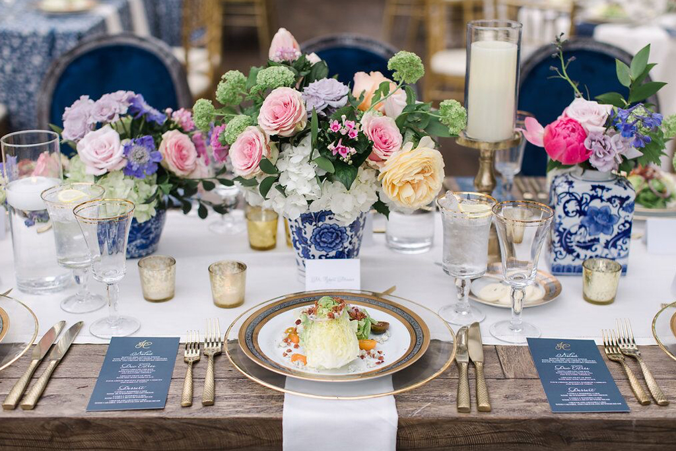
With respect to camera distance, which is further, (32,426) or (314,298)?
(314,298)

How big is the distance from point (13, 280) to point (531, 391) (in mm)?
946

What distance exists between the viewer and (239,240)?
5.26 ft

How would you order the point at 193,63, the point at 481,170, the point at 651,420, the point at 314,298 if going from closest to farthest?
the point at 651,420
the point at 314,298
the point at 481,170
the point at 193,63

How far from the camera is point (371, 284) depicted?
1.39 m

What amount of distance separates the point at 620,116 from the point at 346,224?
503 millimetres

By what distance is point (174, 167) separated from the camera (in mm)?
1426

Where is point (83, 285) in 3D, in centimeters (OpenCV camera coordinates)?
(-45, 11, 132)

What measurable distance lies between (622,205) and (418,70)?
45 cm

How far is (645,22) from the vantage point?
361 centimetres

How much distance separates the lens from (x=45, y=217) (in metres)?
1.34

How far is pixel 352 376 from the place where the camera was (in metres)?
1.02

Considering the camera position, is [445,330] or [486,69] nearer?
[445,330]

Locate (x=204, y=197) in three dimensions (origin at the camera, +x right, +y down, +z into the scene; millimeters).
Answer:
(-320, -66, 1806)

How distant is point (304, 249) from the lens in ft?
4.44

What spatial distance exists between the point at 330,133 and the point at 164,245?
55 centimetres

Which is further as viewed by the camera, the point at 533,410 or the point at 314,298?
the point at 314,298

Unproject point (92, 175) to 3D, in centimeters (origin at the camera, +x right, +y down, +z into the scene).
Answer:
(-46, -9, 141)

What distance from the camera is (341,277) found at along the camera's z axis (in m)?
1.31

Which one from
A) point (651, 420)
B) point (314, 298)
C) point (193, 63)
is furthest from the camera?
point (193, 63)

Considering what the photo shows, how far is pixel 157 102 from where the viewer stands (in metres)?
2.28

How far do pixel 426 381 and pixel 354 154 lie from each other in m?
0.38

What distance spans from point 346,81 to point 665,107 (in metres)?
1.80
